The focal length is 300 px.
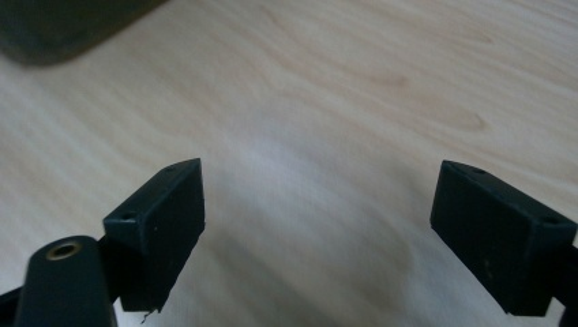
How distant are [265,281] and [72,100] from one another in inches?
4.88

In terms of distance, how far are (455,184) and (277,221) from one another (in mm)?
62

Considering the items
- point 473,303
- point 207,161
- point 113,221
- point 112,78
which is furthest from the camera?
point 112,78

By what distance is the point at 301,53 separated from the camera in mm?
160

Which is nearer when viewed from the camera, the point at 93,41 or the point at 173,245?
the point at 173,245

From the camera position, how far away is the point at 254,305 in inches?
3.92

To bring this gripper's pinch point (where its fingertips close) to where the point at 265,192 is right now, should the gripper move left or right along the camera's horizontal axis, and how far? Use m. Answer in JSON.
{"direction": "left", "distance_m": 0.018}

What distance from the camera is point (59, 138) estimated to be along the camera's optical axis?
129 mm

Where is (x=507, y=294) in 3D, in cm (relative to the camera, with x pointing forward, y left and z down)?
(6.8, -5.0, 3.0)

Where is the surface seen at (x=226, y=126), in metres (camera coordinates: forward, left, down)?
(0.135, 0.028, -0.017)

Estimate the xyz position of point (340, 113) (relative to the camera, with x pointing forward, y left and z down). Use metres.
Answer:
(0.141, -0.025, -0.024)

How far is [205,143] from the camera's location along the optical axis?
130mm

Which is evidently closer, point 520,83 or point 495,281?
point 495,281

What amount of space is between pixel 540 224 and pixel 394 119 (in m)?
0.087

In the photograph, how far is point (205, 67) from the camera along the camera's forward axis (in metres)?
0.153

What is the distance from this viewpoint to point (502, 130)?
14.0 centimetres

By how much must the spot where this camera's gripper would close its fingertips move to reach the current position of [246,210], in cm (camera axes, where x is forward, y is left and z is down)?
(0.4, 2.5, 1.2)

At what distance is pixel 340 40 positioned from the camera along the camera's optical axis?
6.59 inches

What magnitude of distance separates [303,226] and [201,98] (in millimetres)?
79

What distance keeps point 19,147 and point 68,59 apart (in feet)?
0.180

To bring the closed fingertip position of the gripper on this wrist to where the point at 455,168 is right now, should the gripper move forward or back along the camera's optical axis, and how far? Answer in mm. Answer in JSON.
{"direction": "back", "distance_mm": 26}

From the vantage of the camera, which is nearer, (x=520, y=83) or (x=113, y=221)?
(x=113, y=221)

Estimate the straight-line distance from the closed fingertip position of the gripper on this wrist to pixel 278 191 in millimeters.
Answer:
16

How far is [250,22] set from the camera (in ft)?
0.565

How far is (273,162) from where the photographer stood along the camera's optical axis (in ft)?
0.416

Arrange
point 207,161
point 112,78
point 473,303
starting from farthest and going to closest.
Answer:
point 112,78
point 207,161
point 473,303

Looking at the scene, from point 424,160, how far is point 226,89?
0.322 ft
